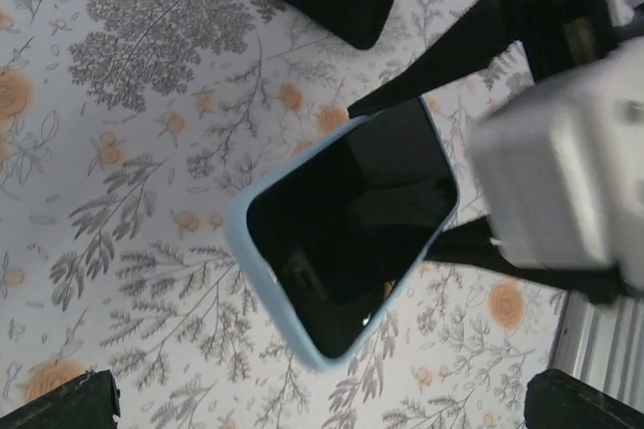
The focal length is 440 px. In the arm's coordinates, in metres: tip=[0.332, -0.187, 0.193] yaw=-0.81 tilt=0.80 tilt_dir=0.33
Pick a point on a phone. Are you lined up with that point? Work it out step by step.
Phone: pixel (351, 216)
Going straight down, the gripper lands at: (197, 375)
Offset right in the picture: about 0.038 m
Offset up in the picture: about 0.065 m
Picture right, in the arm's axes = (cos(yaw), sin(yaw)) = (cos(-0.81), sin(-0.81)) = (0.689, -0.724)
Picture up, in the arm's axes = (-sin(yaw), cos(yaw)) = (0.724, 0.689)
Move = offset right * picture right + offset up * picture up = 0.038 * (0.689, -0.724) + 0.065 * (0.724, 0.689) = (0.073, 0.017) m
Goal = tip + move = (0.332, -0.187) + (0.073, 0.017) = (0.405, -0.170) m
Length of the move = sqrt(0.073^2 + 0.017^2) = 0.075 m
Lined up (within 0.02 m)? 0.075 >= 0.02, so no
